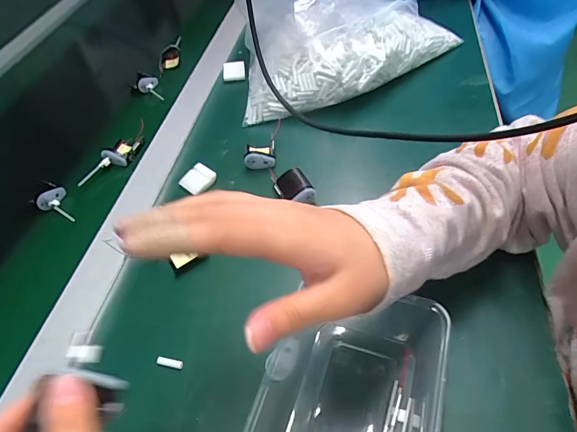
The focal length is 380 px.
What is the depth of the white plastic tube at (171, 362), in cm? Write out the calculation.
Opposite edges: (156, 360), (183, 366)
True size ≈ 2.3 cm
Apparent size = √((183 - 156)² + (366 - 360)²) = 28 px
Depth = focal length · true size / apparent size = 380 · 2.3 / 28 = 31.2 cm
